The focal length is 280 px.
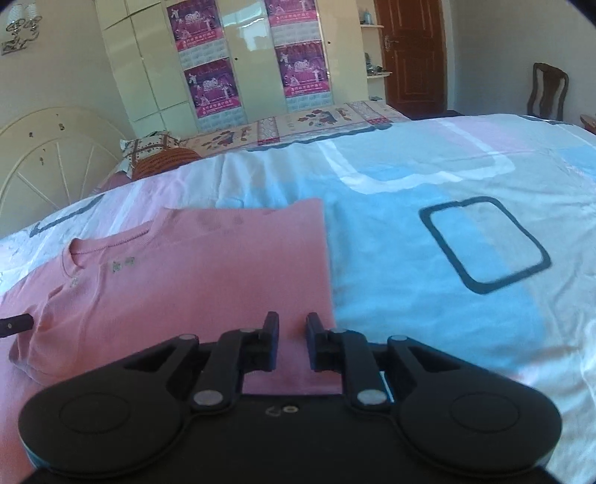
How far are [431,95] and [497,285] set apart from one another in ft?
10.84

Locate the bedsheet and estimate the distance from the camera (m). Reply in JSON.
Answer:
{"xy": [428, 260], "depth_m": 0.203}

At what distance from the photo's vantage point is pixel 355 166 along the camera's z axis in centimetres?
32.9

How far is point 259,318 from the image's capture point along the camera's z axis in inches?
7.21

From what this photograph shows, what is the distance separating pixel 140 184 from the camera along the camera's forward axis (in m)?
0.43

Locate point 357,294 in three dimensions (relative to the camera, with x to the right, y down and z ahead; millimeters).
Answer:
(46, 28, 194)

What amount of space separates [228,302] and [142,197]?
301mm

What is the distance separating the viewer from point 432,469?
0.03 meters

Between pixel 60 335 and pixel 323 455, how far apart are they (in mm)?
292

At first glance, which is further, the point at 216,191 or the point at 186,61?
the point at 186,61

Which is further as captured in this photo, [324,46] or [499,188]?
[324,46]

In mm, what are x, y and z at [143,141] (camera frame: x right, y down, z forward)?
(-900, -687, 1410)

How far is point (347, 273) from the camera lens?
0.21 metres

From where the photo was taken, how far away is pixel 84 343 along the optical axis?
191 millimetres

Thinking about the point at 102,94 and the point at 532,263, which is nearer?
the point at 532,263

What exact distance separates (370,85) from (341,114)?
3.758 feet

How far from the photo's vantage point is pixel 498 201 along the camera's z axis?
0.23 m

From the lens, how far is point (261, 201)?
0.30 metres
